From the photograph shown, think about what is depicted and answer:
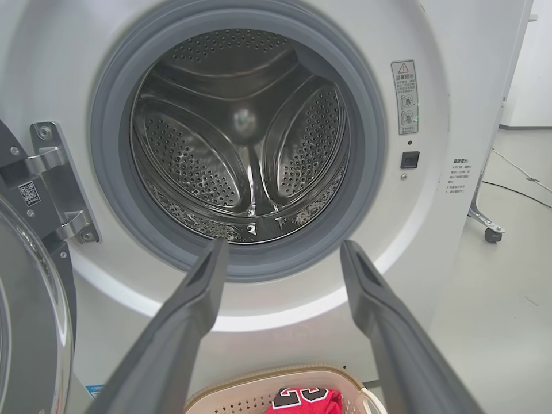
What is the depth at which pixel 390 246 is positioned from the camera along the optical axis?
387 mm

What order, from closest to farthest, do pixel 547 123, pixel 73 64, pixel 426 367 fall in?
1. pixel 426 367
2. pixel 73 64
3. pixel 547 123

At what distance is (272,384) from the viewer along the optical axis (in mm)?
431

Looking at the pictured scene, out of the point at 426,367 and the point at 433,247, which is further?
the point at 433,247

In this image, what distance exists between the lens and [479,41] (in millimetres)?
262

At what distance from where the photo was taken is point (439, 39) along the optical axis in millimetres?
259

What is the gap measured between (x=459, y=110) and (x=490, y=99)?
37 mm

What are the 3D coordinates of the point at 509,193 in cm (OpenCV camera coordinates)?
(116.6, -6.6, 133.5)

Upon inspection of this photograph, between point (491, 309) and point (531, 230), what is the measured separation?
57.1 centimetres

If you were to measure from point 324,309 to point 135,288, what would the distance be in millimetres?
258

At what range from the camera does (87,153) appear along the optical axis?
297 mm

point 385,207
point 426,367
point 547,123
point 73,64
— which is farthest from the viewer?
point 547,123

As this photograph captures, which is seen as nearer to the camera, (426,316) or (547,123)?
(426,316)

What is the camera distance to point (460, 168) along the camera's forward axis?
12.87 inches

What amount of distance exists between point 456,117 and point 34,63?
1.373ft

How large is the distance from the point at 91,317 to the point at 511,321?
0.876m

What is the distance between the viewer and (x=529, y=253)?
2.940ft

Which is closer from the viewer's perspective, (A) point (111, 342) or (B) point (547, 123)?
(A) point (111, 342)

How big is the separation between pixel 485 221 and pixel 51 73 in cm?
124.1

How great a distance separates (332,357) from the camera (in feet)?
1.520

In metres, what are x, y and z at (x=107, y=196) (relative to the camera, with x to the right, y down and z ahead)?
(-0.185, -0.011, 0.319)

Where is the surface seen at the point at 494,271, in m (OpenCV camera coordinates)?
(0.671, 0.198, 0.826)

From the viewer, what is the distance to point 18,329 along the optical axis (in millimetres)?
219
